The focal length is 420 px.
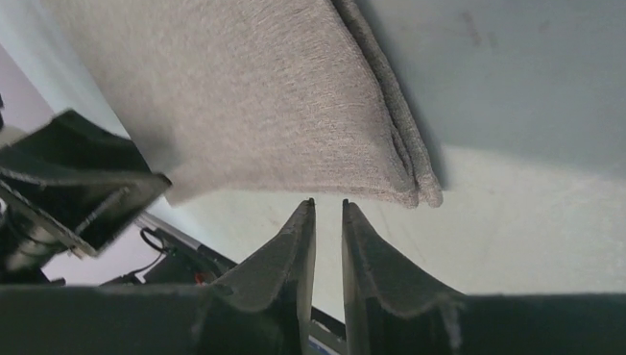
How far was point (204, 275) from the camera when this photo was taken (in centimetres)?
58.6

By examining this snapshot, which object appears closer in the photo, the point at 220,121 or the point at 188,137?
the point at 220,121

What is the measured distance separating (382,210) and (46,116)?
2.450 ft

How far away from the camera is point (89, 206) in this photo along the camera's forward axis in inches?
12.11

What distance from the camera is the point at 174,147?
0.320 metres

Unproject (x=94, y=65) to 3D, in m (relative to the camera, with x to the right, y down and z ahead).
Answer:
(-0.173, -0.089, 0.332)

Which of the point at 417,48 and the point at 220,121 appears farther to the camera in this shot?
the point at 220,121

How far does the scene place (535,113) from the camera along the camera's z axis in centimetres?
10.8

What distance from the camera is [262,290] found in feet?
0.246

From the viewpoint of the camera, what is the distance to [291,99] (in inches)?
7.10

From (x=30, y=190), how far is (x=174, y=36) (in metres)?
0.168

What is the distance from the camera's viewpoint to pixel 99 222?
31.4 centimetres

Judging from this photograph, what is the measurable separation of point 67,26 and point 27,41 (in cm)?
23.6

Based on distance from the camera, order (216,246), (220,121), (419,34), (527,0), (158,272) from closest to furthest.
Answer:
(527,0)
(419,34)
(220,121)
(216,246)
(158,272)

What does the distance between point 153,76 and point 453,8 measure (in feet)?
0.718

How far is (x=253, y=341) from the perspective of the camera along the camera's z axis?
0.047 metres

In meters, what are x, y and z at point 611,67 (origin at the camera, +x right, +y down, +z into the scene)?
(0.067, -0.025, 0.089)

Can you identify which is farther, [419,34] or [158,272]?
[158,272]

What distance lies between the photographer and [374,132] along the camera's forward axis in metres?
0.153

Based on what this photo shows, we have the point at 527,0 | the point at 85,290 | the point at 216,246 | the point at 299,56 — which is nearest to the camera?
the point at 85,290

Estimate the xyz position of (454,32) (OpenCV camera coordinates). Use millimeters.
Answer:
(39, -39, 109)

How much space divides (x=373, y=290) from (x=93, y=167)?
12.63 inches

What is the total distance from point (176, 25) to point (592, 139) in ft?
0.624
